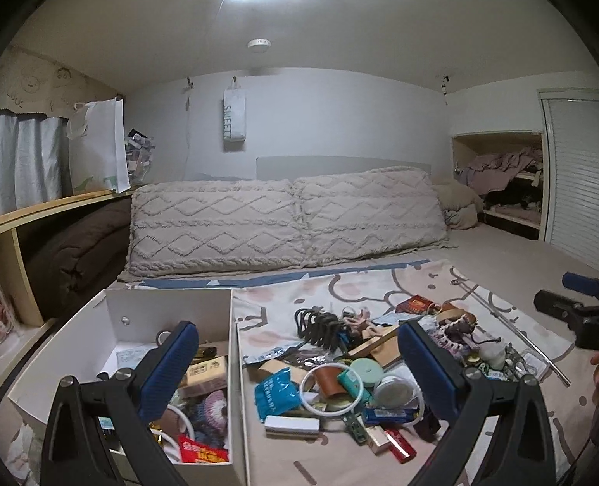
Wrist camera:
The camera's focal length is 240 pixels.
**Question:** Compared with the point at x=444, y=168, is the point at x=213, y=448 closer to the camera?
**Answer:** Yes.

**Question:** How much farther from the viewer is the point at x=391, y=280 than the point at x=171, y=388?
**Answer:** It's 523 millimeters farther away.

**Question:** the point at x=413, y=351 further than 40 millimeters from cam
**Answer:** Yes.

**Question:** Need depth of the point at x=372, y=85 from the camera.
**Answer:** It's about 1215 millimeters away.

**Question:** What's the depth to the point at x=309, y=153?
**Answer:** The camera is 1287 millimeters from the point at x=309, y=153.

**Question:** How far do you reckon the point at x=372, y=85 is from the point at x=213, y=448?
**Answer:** roughly 1702 millimeters

